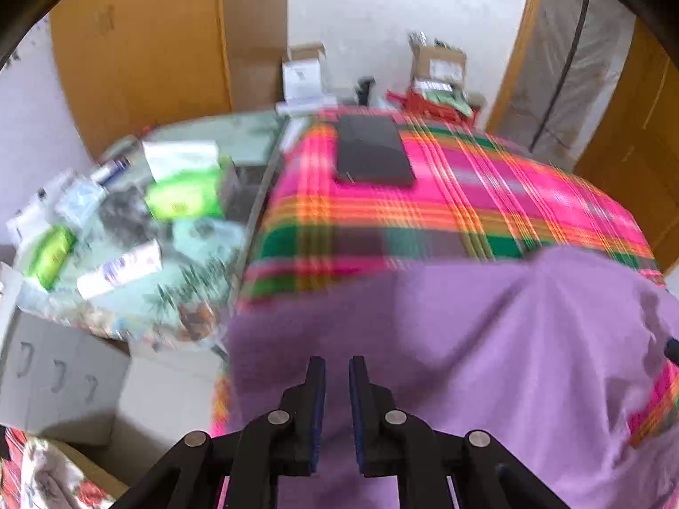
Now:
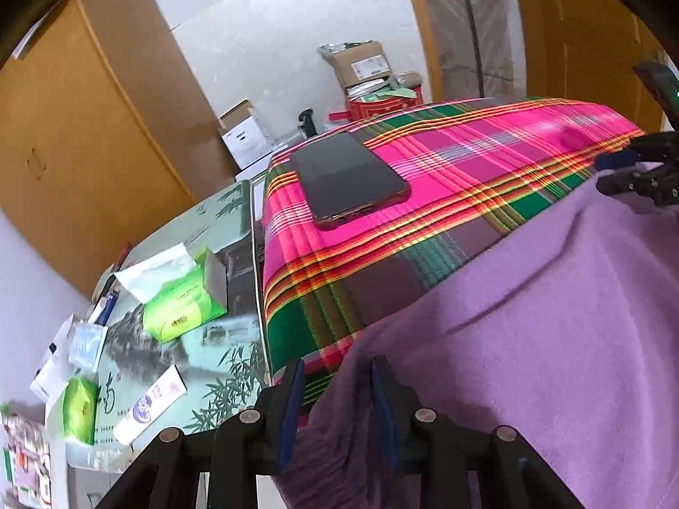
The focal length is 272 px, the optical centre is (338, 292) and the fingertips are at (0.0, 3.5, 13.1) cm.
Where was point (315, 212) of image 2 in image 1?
[337, 167]
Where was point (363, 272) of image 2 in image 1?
[350, 229]
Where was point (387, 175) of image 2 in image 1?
[404, 166]
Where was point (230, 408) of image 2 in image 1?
[194, 296]
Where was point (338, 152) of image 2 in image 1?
[377, 129]
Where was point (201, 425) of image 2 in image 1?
[161, 303]
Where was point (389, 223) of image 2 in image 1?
[387, 203]
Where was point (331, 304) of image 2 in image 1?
[317, 242]
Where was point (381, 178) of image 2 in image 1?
[398, 166]
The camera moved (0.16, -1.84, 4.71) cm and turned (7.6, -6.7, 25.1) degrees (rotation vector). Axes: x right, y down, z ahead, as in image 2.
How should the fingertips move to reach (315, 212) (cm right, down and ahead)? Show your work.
In image 1: (337, 167)
Lens distortion: too large to triangulate
Depth by eye ≈ 19.6 cm
Right of the camera ≈ -1.7 cm
Down from the camera ≈ -6.0 cm
From the fingertips = (right, down, depth) - fingertips = (-1.7, -6.0, 19.6) - (0.0, 3.5, 13.1) = (-1.7, -9.5, 6.5) cm
Between the fingers? no
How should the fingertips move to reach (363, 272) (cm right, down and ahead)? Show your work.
In image 1: (350, 229)
Lens distortion: too large to triangulate
Depth by eye ≈ 16.3 cm
Right of the camera = (x - centre x) × depth / focal length = (363 - 338) × 16.3 / 272 = 1.5 cm
Down from the camera = (y - centre y) × depth / focal length = (272 - 292) × 16.3 / 272 = -1.2 cm
From the fingertips = (right, down, depth) - fingertips = (1.5, -1.2, 16.3) - (0.0, 3.5, 13.1) = (1.5, -4.7, 3.2) cm
Between the fingers? no
